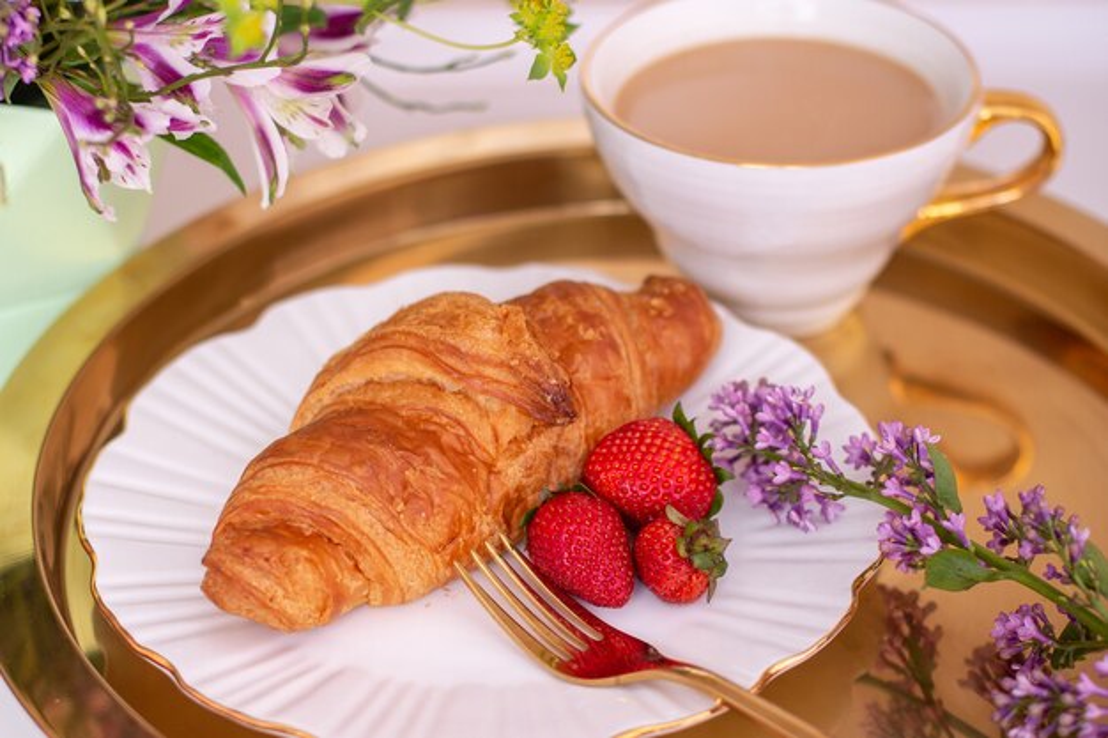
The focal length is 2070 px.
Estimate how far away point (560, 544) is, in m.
0.48
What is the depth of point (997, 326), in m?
0.60
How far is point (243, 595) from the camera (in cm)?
46.0
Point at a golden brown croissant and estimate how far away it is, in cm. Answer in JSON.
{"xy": [445, 441], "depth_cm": 48.3}
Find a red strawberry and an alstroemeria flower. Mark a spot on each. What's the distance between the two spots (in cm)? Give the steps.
Red strawberry: at (655, 469), depth ≈ 48.7 cm
Alstroemeria flower: at (301, 98), depth ≈ 49.9 cm
Difference across the image ≈ 12.3 cm
Depth difference = 49.9 - 48.7 = 1.2 cm
Total distance = sqrt(difference across the image^2 + depth difference^2) = sqrt(12.3^2 + 1.2^2) = 12.4 cm
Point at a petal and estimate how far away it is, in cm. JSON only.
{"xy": [75, 140], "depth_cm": 48.2}
